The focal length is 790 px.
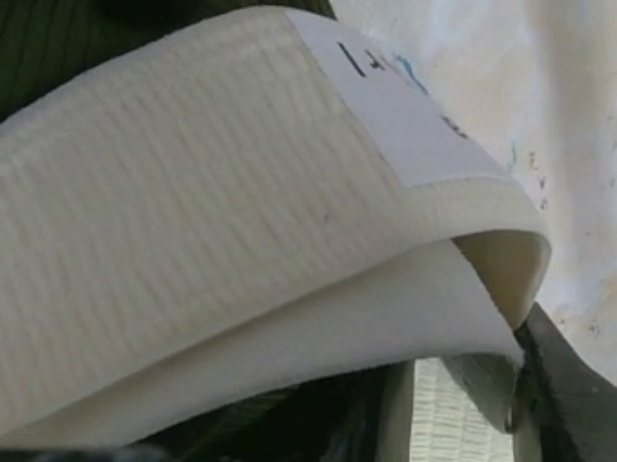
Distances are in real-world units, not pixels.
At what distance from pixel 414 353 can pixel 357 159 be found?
0.087 ft

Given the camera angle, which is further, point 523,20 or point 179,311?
point 523,20

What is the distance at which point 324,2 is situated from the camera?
0.134 meters

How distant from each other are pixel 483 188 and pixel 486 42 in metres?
0.055

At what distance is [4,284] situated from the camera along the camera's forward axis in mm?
108

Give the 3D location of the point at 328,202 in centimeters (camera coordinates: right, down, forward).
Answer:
(0.3, -0.4, 10.2)

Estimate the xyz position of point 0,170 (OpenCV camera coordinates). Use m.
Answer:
(-0.039, -0.008, 0.112)

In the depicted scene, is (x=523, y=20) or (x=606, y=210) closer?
(x=523, y=20)

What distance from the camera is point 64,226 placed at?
0.109 metres

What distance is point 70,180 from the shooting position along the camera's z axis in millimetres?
110

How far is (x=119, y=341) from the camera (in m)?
0.104

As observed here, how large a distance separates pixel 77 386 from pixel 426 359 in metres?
0.045

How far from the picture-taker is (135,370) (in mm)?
103

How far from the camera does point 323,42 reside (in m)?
0.111

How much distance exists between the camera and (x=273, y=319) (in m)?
0.103

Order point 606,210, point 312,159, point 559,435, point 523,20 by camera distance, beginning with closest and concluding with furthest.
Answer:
point 559,435 → point 312,159 → point 523,20 → point 606,210

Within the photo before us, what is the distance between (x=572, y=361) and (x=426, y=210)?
31 mm

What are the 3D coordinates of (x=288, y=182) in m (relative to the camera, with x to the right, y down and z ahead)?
(-0.002, -0.006, 0.104)

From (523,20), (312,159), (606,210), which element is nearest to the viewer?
(312,159)

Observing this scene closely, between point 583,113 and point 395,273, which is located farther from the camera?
point 583,113

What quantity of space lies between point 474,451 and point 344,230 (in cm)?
11.0

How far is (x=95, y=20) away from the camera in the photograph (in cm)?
12.1
